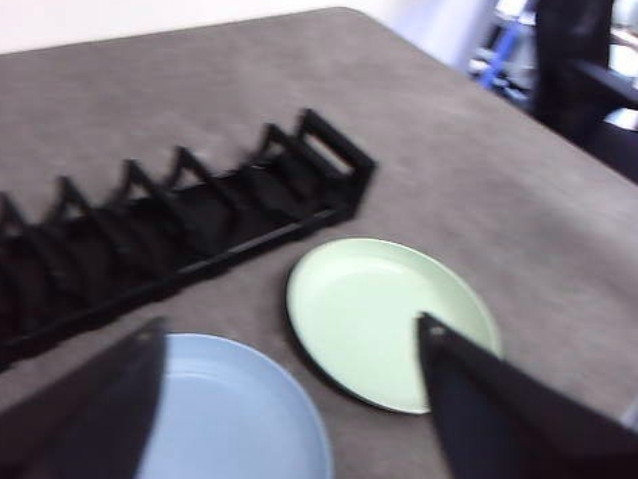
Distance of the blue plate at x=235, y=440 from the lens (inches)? Approximately 18.2in.
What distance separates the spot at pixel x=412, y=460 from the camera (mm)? Approximately 496mm.
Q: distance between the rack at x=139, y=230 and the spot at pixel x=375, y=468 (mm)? Approximately 288mm.
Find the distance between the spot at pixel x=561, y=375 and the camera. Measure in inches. Approximately 24.0in.
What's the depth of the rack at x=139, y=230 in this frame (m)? Approximately 0.558m.
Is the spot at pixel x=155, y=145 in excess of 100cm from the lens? No.
